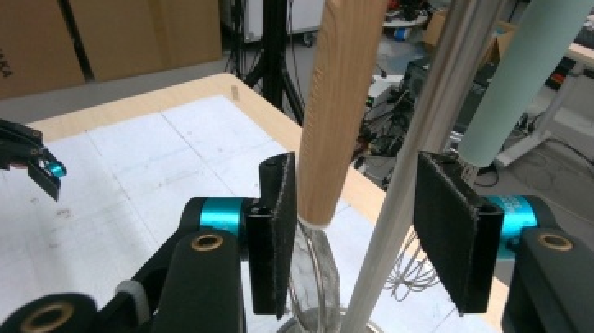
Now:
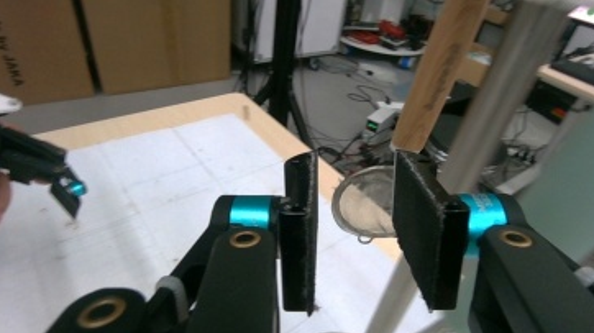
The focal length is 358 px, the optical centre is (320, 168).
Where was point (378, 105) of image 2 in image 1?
[373, 79]
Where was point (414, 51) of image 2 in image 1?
[409, 22]
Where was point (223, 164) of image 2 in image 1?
[213, 146]
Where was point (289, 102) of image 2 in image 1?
[282, 80]
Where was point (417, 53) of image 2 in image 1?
[412, 23]
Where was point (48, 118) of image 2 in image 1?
[37, 108]
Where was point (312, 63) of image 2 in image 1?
[305, 39]
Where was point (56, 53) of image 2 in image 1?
[42, 41]
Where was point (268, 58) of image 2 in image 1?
[258, 36]
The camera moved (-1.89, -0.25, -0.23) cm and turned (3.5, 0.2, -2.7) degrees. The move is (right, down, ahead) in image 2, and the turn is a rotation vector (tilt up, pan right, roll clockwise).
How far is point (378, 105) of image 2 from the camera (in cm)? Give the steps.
Match in image 1: (373, 79)
Lens distortion: small
Without the rotation = (373, 79) rotated by (-3.5, -0.2, 2.7) degrees = (375, 104)
Parallax in x = 375 - 378 = -3 px, too small to triangulate
Estimated depth ≈ 232.1 cm
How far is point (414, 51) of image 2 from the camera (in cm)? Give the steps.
Match in image 1: (409, 22)
Lens distortion: small
Without the rotation = (409, 22) rotated by (-3.5, -0.2, 2.7) degrees = (412, 51)
Parallax in x = 412 - 414 = -2 px, too small to triangulate
Estimated depth ≈ 290.4 cm
